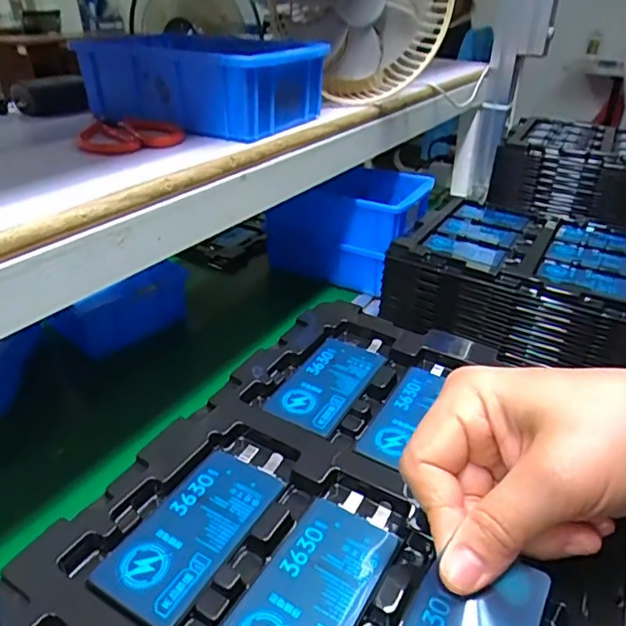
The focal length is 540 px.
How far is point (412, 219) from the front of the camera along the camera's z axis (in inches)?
25.71

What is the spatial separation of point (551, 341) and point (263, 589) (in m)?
0.401

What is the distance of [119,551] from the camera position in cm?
22.8

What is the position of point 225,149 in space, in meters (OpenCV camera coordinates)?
(-0.072, -0.135, 0.443)

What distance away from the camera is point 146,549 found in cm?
23.0

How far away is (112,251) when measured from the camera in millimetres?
330

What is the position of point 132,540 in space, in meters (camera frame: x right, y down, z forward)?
(-0.078, 0.098, 0.233)

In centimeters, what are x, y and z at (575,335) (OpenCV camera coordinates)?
(24.6, 2.1, 50.4)

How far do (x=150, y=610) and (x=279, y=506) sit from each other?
0.066m

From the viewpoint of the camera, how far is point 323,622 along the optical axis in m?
0.206

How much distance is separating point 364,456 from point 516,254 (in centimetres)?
37.9

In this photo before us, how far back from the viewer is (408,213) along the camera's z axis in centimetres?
64.4

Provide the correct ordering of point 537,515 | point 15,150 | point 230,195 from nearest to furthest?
point 537,515, point 15,150, point 230,195

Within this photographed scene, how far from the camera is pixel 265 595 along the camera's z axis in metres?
0.215

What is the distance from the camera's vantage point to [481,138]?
92.7cm

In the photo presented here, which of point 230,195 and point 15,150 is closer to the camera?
point 15,150

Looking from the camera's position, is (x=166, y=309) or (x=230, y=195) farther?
(x=166, y=309)

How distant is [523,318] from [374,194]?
0.275 metres

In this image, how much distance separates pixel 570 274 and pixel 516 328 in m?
0.077

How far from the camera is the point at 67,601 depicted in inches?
8.14

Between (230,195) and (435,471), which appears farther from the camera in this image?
(230,195)

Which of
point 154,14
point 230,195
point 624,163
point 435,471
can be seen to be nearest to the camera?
point 435,471

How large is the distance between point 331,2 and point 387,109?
0.414 feet
